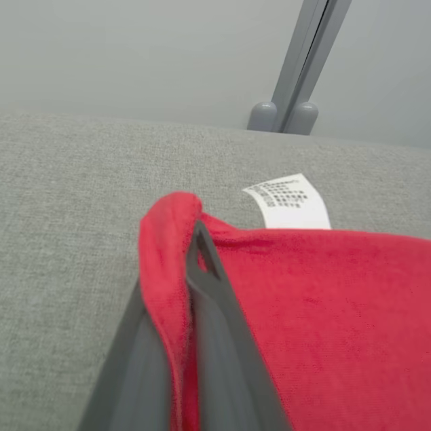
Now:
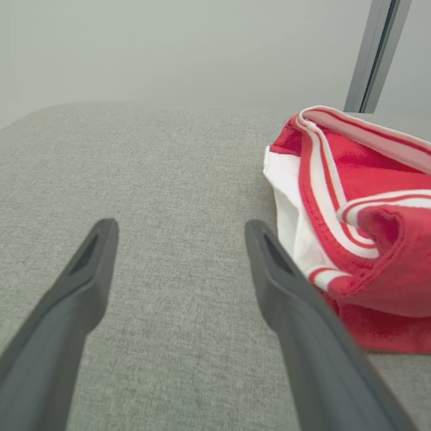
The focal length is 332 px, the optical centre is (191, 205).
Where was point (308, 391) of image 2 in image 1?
on the gripper
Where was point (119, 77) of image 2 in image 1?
out of view
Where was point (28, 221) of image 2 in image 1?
out of view
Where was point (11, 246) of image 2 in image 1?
out of view
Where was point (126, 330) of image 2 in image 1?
out of view
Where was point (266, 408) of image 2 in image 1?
out of view
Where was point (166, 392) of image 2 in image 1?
out of view
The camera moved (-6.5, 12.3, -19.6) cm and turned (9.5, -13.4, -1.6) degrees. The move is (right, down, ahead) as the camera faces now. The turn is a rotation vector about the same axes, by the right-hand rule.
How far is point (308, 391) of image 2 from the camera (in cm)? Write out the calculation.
In image 1: it moves with the camera, so can't triangulate
Estimated depth ≈ 6.3 cm
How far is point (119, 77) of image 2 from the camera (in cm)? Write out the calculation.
In image 1: out of view, so can't triangulate
Estimated depth ≈ 78.0 cm
